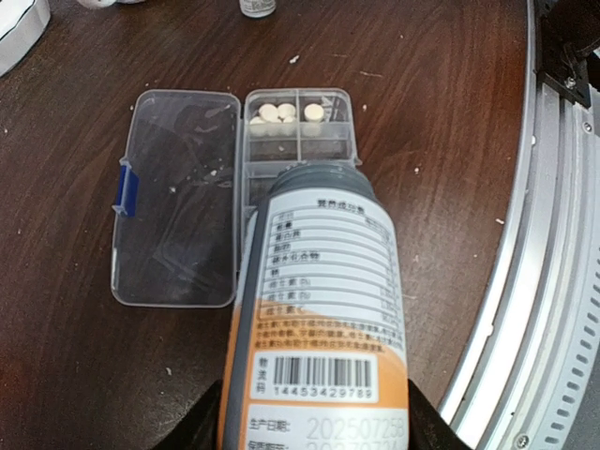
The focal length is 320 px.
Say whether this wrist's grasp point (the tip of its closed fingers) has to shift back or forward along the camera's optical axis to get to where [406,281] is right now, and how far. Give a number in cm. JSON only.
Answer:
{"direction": "forward", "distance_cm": 8.3}

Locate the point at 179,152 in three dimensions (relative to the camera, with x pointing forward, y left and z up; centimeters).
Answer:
(18.5, 8.2, 5.2)

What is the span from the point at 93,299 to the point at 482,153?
280 mm

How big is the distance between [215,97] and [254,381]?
0.176 metres

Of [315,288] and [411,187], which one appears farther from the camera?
[411,187]

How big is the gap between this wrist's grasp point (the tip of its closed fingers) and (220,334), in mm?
88

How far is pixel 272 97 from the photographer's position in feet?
0.605

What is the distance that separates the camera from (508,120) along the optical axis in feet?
0.676

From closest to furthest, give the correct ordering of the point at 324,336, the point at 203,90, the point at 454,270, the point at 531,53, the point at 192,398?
the point at 324,336 → the point at 192,398 → the point at 454,270 → the point at 203,90 → the point at 531,53

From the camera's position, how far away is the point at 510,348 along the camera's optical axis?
16.8 cm

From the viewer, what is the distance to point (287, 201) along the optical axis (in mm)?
91

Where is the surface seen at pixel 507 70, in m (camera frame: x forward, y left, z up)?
(0.219, -0.179, 0.147)

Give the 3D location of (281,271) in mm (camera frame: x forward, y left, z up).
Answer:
(77, 7, -9)

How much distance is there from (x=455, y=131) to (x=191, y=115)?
0.597 ft

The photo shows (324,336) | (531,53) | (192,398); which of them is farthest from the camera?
(531,53)

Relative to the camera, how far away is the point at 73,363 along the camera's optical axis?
0.511 ft

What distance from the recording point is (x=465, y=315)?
0.173 meters

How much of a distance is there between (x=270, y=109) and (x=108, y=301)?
0.158 m

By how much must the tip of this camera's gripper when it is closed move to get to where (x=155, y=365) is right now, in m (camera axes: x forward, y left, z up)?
(0.067, 0.091, -0.023)

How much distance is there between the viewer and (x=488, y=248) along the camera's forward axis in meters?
0.183

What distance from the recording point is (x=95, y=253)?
17.2 centimetres

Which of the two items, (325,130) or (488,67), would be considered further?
(488,67)

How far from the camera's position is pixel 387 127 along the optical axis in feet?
0.648

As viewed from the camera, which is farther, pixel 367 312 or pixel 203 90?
pixel 203 90

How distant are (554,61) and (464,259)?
24.4cm

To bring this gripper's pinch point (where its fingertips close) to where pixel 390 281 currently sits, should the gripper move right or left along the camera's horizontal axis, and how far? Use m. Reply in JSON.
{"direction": "right", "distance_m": 0.021}

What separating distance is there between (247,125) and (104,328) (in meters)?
0.154
